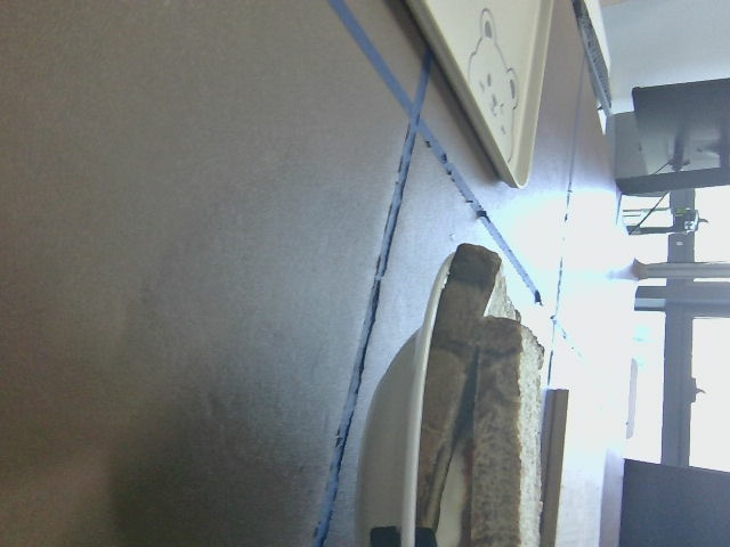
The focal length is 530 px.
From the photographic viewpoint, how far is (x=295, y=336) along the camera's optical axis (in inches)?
8.86

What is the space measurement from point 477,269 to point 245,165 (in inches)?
3.74

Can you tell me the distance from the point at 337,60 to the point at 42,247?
0.16 meters

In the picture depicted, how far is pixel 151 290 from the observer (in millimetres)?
167

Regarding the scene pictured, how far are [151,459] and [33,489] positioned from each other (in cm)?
3.5

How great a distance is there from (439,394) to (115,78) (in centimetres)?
13.7

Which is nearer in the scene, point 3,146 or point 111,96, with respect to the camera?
point 3,146

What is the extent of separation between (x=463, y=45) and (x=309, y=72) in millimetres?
184

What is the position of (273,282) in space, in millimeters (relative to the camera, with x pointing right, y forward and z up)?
(-37, 213, -2)

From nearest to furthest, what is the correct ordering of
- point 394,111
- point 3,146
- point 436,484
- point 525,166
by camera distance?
point 3,146 → point 436,484 → point 394,111 → point 525,166

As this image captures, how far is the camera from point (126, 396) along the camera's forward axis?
16.0 cm

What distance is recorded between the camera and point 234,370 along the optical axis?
0.20 metres

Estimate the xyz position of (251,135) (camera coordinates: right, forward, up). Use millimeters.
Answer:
(-44, 203, 54)

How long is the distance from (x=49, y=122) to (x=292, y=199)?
9.9 centimetres

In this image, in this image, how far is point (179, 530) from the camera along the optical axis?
0.18 m

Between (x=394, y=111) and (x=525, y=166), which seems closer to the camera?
(x=394, y=111)

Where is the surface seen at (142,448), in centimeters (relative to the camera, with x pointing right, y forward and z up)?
(-6.9, 16.4, -5.3)

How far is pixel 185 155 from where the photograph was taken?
0.582 feet

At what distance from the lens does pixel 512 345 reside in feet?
0.57

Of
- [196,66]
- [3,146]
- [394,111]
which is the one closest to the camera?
[3,146]

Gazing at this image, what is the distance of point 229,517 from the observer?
19.5cm

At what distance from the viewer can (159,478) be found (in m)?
0.17

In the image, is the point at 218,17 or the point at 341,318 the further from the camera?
the point at 341,318
